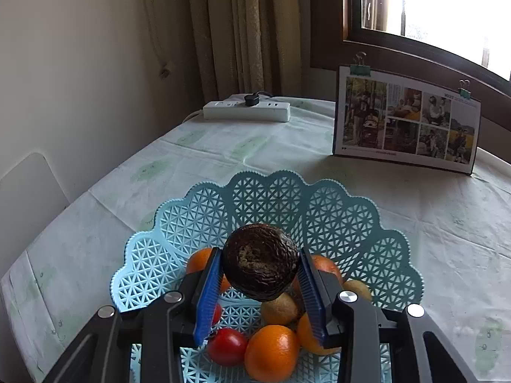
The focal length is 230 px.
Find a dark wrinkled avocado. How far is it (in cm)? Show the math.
Pixel: (259, 262)
Endpoints: (227, 239), (292, 281)
Apparent span = √((292 - 227)² + (281 - 239)²) = 77 px
Actual span ≈ 3.9 cm
Distance = focal length × actual span / apparent span = 230 × 3.9 / 77 = 11.6 cm
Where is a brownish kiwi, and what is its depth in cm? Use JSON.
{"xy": [279, 308], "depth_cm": 14.4}
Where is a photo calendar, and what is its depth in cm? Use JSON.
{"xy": [407, 120], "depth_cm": 29.2}
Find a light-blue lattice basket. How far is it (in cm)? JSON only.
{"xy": [272, 198], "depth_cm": 22.0}
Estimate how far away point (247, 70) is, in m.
0.67
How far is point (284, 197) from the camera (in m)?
0.22
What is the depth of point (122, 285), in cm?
13.3
